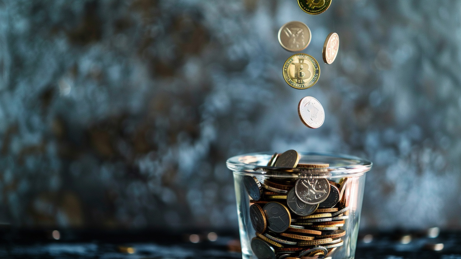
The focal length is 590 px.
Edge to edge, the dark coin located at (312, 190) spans 23 millimeters.
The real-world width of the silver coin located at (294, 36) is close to 24 millimeters.
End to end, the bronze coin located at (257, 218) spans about 21 millimeters.
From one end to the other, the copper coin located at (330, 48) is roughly 24 millimeters.
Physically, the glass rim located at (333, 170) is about 101 millimeters in length.
